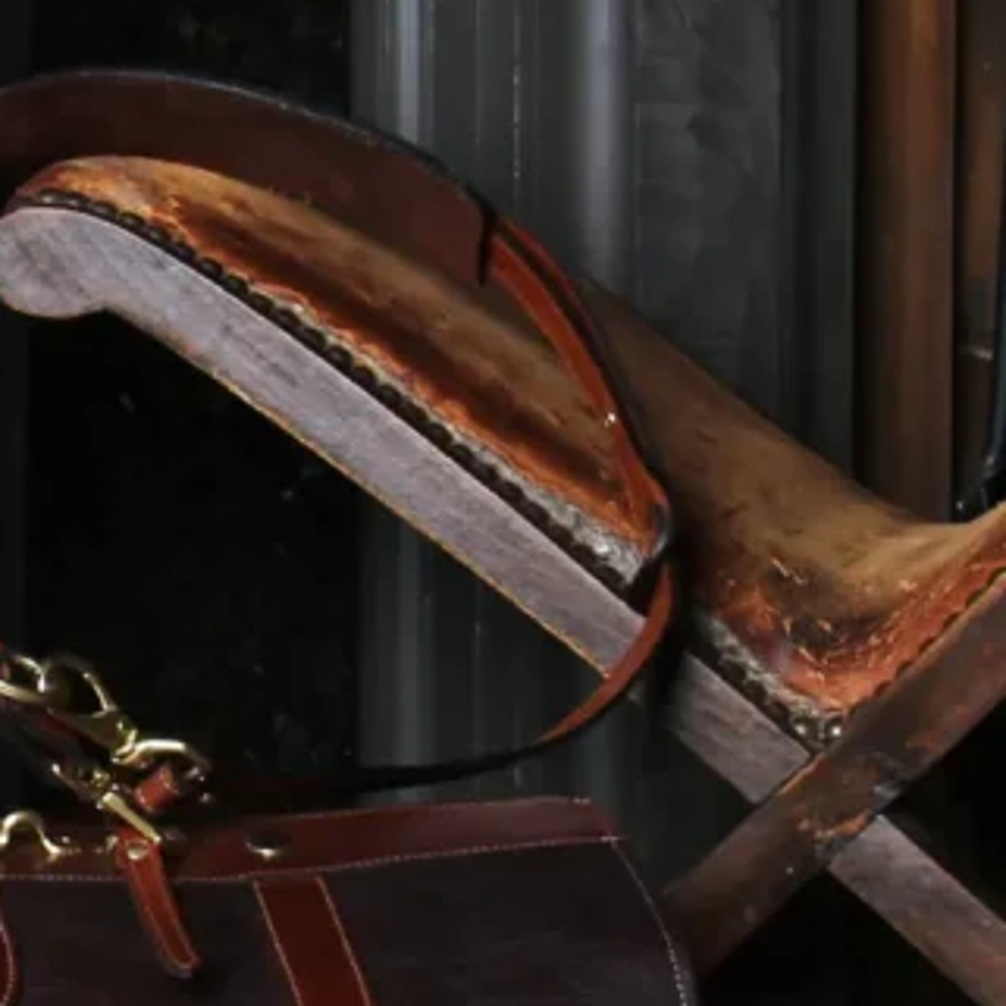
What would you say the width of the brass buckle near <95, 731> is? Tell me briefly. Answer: Probably around 0.1 feet.
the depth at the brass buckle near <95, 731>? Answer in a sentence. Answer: Its depth is about 5.5 feet.
